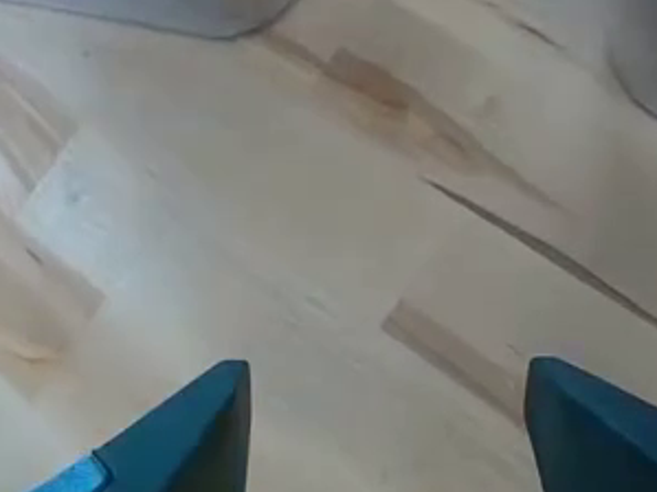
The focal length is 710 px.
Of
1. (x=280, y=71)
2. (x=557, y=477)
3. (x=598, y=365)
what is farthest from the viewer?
(x=280, y=71)

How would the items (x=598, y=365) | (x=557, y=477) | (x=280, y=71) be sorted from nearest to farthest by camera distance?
1. (x=557, y=477)
2. (x=598, y=365)
3. (x=280, y=71)

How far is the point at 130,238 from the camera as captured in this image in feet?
0.783

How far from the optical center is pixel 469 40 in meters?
0.224

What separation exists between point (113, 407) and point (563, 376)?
6.62 inches

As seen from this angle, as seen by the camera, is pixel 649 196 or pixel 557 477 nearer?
pixel 557 477

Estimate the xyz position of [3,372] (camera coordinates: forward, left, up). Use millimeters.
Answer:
(240, 110, -43)

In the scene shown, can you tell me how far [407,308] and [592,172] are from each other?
66 millimetres

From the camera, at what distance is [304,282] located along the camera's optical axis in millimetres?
220

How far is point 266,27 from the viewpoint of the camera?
0.798ft

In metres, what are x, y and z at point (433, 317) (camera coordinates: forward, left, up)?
(0.207, -0.031, -0.021)

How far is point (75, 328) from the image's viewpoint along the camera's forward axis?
0.776ft

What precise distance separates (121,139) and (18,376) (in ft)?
0.287

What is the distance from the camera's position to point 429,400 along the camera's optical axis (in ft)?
0.663

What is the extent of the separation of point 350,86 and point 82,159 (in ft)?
0.318

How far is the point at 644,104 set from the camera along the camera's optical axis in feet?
0.675

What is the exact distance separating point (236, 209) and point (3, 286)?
8.9 centimetres

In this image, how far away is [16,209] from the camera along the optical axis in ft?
0.829

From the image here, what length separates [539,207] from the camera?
0.678ft

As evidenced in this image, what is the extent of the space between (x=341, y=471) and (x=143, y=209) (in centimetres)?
10.8

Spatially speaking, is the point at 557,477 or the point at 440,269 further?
the point at 440,269

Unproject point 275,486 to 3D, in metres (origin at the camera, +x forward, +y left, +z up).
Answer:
(0.207, 0.016, -0.071)

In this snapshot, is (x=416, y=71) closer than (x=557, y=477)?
No
